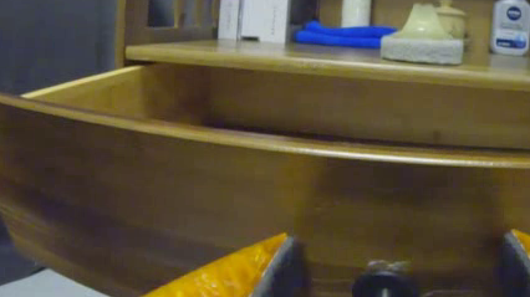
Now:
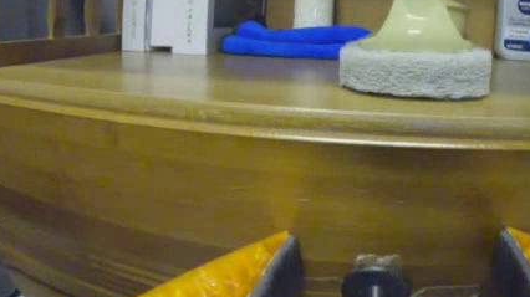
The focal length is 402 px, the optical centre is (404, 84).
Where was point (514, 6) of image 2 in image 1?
[504, 14]
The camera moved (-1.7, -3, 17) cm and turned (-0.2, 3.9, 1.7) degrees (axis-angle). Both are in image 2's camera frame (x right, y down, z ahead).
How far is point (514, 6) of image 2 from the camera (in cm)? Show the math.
Match in image 1: (504, 14)
Lens distortion: too large to triangulate
Depth by eye ~ 45.5 cm
